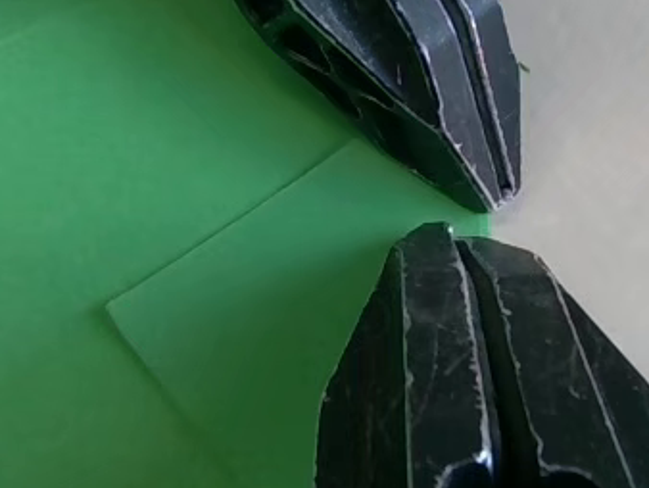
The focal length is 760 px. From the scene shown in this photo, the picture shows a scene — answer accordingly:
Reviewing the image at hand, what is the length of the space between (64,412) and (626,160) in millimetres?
86

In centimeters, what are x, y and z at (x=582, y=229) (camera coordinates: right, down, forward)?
(3.9, -0.2, 11.0)

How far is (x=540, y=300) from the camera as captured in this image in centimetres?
7.4

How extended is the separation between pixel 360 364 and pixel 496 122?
4.1 centimetres

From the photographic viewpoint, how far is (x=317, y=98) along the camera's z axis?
10.9 centimetres

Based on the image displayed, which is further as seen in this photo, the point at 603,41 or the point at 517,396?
the point at 603,41

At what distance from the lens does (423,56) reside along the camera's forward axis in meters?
0.091

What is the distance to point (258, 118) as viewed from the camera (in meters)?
0.110

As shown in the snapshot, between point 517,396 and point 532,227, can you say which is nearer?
point 517,396

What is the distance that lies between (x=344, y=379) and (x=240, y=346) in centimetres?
2.6

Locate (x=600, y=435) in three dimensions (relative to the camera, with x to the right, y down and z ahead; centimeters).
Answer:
(2.3, 1.6, 6.1)

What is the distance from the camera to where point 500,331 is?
71mm

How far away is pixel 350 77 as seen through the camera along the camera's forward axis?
0.096 m

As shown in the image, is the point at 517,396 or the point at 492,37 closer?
the point at 517,396

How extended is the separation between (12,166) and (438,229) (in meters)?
0.056

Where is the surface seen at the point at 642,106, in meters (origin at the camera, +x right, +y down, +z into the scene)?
(0.052, -0.022, 0.117)

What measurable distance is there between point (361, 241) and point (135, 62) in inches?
1.65

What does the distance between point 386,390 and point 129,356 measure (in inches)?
1.58

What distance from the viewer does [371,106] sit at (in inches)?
3.86

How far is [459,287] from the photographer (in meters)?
0.077

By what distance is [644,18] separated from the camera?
12.4 centimetres
